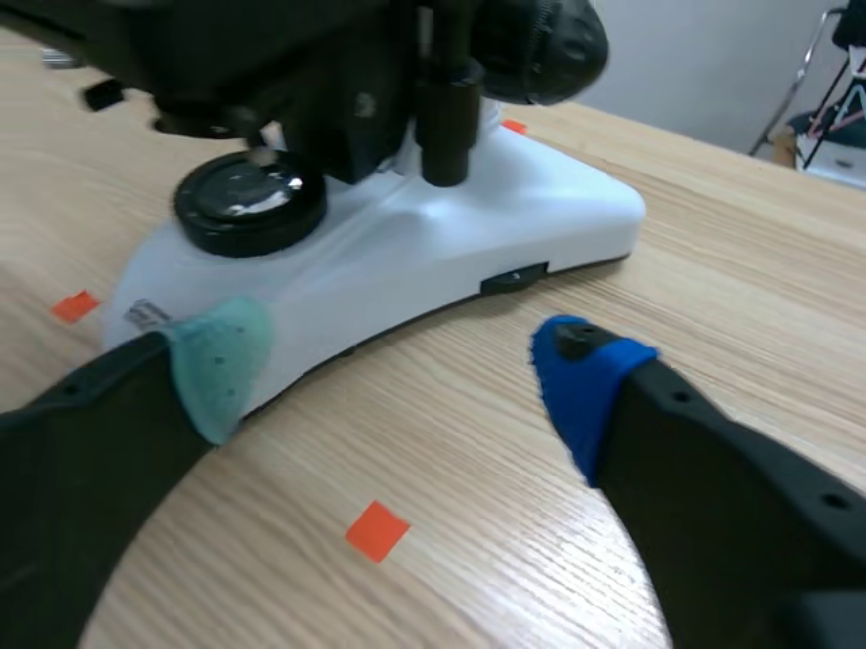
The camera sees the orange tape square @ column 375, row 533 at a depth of 21.7 cm.
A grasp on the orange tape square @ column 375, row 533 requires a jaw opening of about 1.9 cm.
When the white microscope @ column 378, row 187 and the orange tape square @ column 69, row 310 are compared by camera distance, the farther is the orange tape square.
